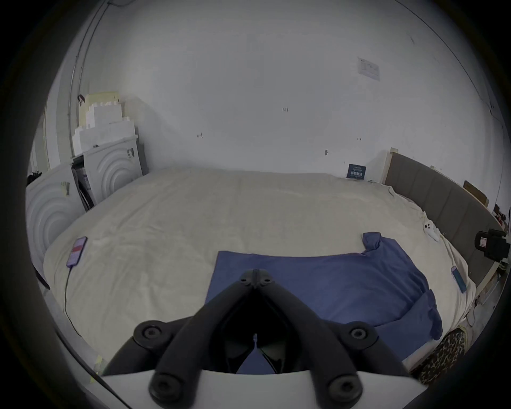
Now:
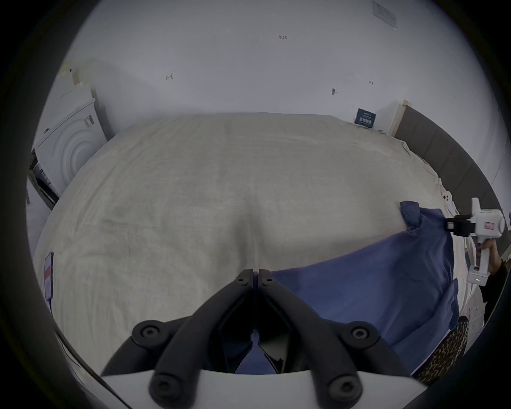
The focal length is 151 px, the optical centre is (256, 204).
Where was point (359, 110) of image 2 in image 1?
[350, 165]
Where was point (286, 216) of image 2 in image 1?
[265, 238]
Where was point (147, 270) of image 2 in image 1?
[175, 256]
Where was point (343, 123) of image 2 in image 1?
[335, 178]
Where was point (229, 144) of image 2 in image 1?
[239, 195]
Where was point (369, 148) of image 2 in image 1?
[348, 197]
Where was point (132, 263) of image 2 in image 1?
[165, 251]
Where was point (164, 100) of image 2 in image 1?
[194, 153]
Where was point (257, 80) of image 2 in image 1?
[265, 145]
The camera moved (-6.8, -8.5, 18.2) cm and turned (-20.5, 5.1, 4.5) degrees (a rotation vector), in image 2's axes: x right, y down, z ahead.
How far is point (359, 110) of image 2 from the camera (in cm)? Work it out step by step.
Same point in image 1: (350, 165)
Lens distortion: too large to triangulate
Estimated depth ≈ 73.2 cm
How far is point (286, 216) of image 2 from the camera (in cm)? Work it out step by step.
Same point in image 1: (265, 238)
Lens distortion: small
Without the rotation = (265, 238) rotated by (20.5, -5.1, -4.5) degrees = (252, 183)
Shift in x = 252 − 286 = -34 px
Pixels from centre = 252 − 256 = -4 px
Depth = (focal length × move right − pixels from centre × move ahead) ÷ shift = (151 × (-6.8) − (-4) × 18.2) ÷ (-34) = (-1026.8 − (-72.8)) ÷ (-34) = -954 ÷ (-34) = 28.1 cm
